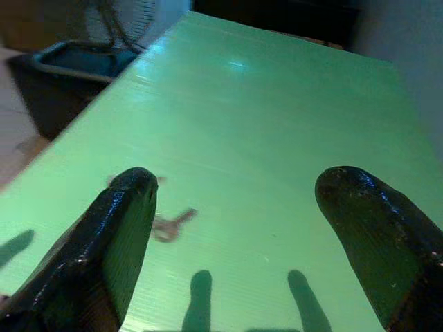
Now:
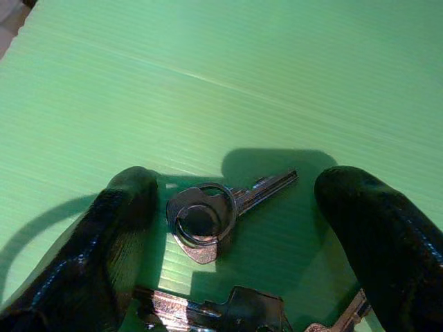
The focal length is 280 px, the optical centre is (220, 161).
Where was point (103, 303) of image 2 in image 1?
on the gripper
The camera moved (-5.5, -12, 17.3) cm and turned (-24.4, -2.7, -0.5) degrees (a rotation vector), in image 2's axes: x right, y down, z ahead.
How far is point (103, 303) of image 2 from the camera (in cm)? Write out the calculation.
Match in image 1: it moves with the camera, so can't triangulate
Depth ≈ 6.4 cm
